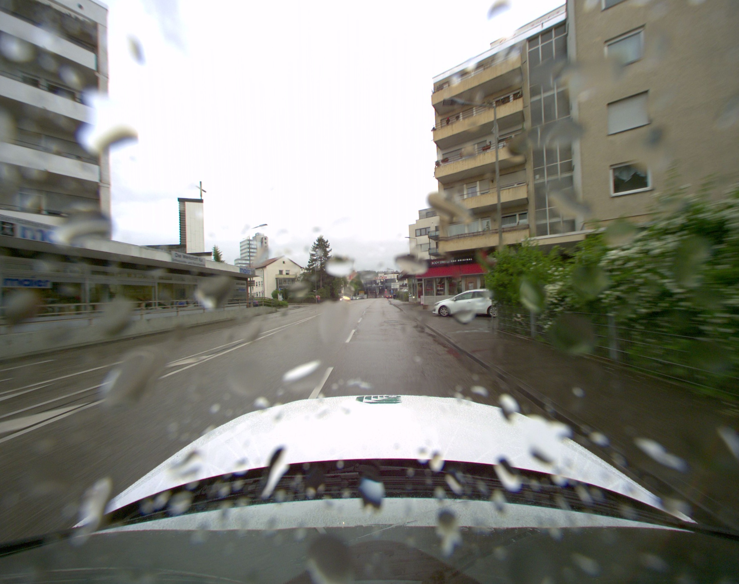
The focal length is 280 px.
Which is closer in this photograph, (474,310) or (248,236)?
(474,310)

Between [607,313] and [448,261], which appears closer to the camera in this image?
[607,313]

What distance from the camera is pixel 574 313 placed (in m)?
6.26

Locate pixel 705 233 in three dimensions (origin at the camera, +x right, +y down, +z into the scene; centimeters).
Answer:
(433, -74, 363)

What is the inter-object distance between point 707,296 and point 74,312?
1928 centimetres

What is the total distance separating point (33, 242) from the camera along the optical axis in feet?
30.6

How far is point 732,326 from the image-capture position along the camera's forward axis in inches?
132

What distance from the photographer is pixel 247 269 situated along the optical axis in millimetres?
24579

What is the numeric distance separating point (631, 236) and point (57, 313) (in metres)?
18.7

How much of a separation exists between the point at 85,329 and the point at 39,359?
1766 millimetres

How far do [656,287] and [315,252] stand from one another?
225 ft

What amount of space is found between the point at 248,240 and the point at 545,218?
26.0 m

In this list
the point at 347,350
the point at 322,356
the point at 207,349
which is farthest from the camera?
the point at 207,349

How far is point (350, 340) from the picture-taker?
9.09m

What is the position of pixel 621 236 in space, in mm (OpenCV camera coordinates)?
(4849, -1043, 5444)

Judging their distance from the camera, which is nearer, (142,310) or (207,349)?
(207,349)

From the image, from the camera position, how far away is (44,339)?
933cm

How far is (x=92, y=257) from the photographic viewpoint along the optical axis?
12.3 m

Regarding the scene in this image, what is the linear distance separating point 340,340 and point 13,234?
431 inches

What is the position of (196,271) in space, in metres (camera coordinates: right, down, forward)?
(-12.59, -1.31, 19.48)

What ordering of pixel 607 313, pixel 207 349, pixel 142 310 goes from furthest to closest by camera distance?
1. pixel 142 310
2. pixel 207 349
3. pixel 607 313

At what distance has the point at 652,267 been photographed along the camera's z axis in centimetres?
419

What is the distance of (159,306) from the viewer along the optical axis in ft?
55.9
